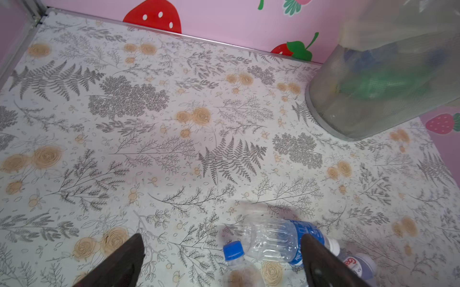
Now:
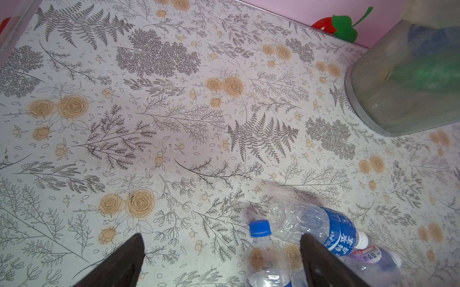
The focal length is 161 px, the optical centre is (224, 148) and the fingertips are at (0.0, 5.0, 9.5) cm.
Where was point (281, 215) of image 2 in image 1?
[251, 235]
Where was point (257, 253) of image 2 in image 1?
[236, 275]
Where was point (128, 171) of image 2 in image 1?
[102, 211]
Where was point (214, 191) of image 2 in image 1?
[189, 219]
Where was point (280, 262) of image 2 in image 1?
[258, 282]
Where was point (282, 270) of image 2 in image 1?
out of view
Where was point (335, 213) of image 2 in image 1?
[304, 225]
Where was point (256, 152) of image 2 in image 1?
[227, 175]
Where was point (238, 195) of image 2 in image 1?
[213, 219]
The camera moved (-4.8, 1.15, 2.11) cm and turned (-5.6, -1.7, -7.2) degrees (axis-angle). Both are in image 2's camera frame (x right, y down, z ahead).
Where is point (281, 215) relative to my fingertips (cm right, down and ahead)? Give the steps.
Same point in image 1: (251, 235)
Lens distortion: small
Without the rotation = (251, 235) rotated by (5.6, 1.7, 7.2) degrees = (245, 219)
Parallax in x = 245 - 281 = -36 px
Pixels from centre = 245 - 224 = 21 px
Depth = (focal length * move right - pixels from centre * move ahead) / parallax = (161 * (-4.8) - 21 * 2.11) / (-36) = (-772.8 - 44.31) / (-36) = -817.11 / (-36) = 22.7 cm
Right of the camera ~ 8.1 cm
Down from the camera ~ 8.8 cm
Offset = (right, down, depth) - fingertips = (8.1, 8.8, 22.7) - (0.0, 5.0, 9.5) = (8.1, 3.8, 13.2) cm
Is that point where the fingertips would close? no
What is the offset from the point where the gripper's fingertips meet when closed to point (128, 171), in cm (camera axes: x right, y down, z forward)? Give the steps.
Same point in image 1: (102, 211)
Lens distortion: small
Without the rotation = (102, 211) rotated by (5.6, 1.7, 7.2) degrees = (107, 178)
Parallax in x = 107 - 128 = -21 px
Pixels from centre = 107 - 224 = -117 px
Depth = (focal length * move right - pixels from centre * move ahead) / parallax = (161 * (-4.8) - (-117) * 2.11) / (-21) = (-772.8 - (-246.87)) / (-21) = -525.93 / (-21) = 25.0 cm
Right of the camera ~ -15.0 cm
Down from the camera ~ 3.3 cm
Offset = (right, down, depth) - fingertips = (-15.0, 3.3, 25.0) - (0.0, 5.0, 9.5) = (-15.0, -1.7, 15.5) cm
Is that point where the fingertips would close? no
